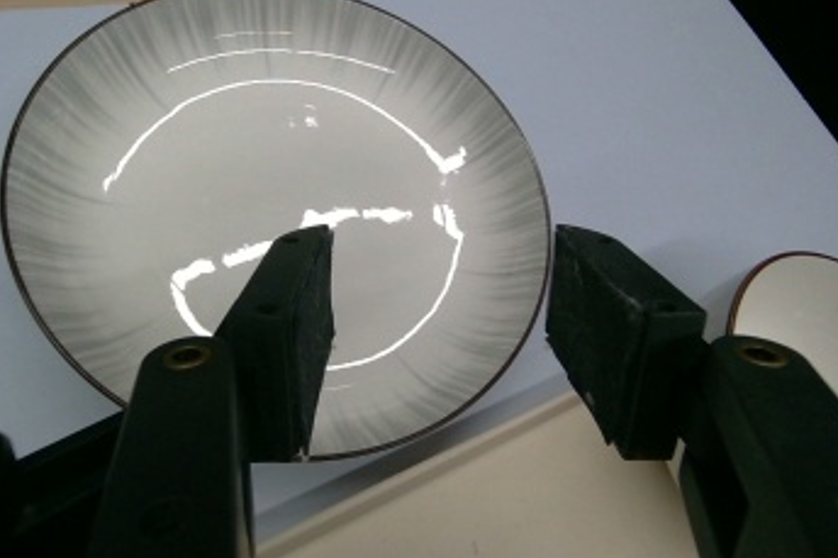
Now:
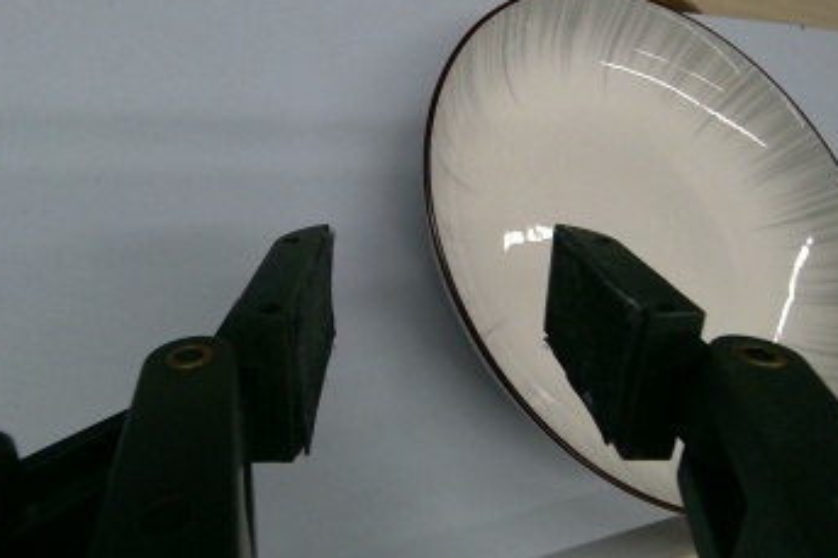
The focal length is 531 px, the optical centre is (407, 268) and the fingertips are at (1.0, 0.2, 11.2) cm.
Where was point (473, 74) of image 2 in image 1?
[90, 93]
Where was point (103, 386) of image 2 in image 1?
out of view
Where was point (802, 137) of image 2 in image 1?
[465, 77]
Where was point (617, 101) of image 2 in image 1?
[287, 82]
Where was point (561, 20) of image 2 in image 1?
[191, 20]
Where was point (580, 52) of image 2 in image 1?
[231, 44]
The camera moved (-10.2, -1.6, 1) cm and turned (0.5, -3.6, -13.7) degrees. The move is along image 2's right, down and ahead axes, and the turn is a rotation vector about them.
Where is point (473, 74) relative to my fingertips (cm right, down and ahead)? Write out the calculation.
In image 1: (90, 93)
Lens distortion: small
Corrected for the turn = (90, 93) rotated by (-0.5, 3.6, 13.7) degrees = (182, 40)
Parallax in x = 182 - 473 = -291 px
Pixels from centre = 182 - 407 = -225 px
Depth = (focal length * move right - pixels from centre * move ahead) / parallax = (531 * (-10.2) - (-225) * 1) / (-291) = (-5416.2 - (-225)) / (-291) = -5191.2 / (-291) = 17.8 cm
Right of the camera = (x - centre x) * depth / focal length = (473 - 407) * 17.8 / 531 = 2.2 cm
Down from the camera = (y - centre y) * depth / focal length = (74 - 268) * 17.8 / 531 = -6.5 cm
From the fingertips = (right, down, depth) - fingertips = (2.2, -6.5, 17.8) - (1.0, 0.2, 11.2) = (1.2, -6.7, 6.6) cm
Between the fingers? no
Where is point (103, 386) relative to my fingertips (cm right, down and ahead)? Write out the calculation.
In image 1: out of view, so can't triangulate
Depth by eye: about 12.8 cm
Right of the camera = (x - centre x) * depth / focal length = (103 - 407) * 12.8 / 531 = -7.3 cm
Down from the camera = (y - centre y) * depth / focal length = (386 - 268) * 12.8 / 531 = 2.8 cm
From the fingertips = (right, down, depth) - fingertips = (-7.3, 2.8, 12.8) - (1.0, 0.2, 11.2) = (-8.3, 2.6, 1.6) cm
Between the fingers? no
